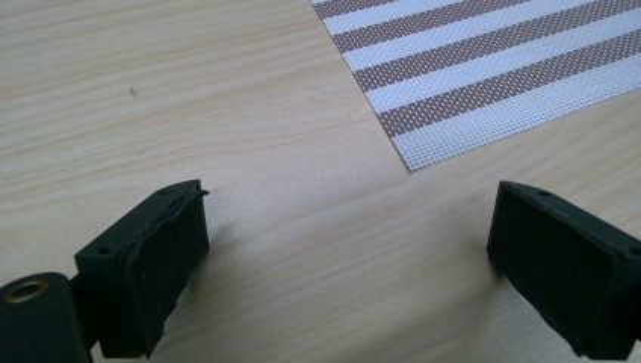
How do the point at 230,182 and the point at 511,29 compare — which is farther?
the point at 511,29

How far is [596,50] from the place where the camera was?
138 millimetres

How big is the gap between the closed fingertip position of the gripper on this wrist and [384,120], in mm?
33

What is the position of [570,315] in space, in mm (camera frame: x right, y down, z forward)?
(47, 25, 61)

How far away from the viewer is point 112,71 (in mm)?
131

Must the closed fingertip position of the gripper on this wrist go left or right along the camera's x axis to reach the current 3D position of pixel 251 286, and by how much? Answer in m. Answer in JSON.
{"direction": "left", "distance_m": 0.030}

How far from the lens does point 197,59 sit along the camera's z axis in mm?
134

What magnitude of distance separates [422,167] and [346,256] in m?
0.041

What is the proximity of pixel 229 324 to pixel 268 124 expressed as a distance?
2.66 inches

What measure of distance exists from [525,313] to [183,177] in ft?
0.370

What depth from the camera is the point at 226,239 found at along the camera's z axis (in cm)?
10.1

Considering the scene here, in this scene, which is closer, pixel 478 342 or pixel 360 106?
pixel 478 342

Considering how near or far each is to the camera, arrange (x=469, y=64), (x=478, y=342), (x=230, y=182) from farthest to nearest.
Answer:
(x=469, y=64)
(x=230, y=182)
(x=478, y=342)

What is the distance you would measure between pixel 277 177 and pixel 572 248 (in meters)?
0.080

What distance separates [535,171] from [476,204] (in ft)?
0.087

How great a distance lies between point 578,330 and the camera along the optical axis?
0.060m

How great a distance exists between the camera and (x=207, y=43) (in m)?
0.139

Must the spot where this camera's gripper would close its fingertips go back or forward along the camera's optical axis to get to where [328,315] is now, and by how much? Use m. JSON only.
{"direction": "back", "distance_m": 0.021}

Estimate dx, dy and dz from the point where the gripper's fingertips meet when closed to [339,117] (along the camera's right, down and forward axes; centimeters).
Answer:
(-0.3, -3.0, 0.9)

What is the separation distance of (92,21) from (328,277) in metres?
0.152

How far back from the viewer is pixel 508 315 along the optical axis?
92 millimetres

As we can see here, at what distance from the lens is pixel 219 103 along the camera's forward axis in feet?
0.407

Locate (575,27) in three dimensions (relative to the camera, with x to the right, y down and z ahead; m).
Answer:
(0.114, -0.068, 0.145)

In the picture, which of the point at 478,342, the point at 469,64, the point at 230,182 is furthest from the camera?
the point at 469,64

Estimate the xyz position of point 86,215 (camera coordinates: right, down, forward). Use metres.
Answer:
(-0.074, 0.011, 0.104)

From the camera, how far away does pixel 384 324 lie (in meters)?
0.090

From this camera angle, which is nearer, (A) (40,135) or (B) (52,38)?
(A) (40,135)
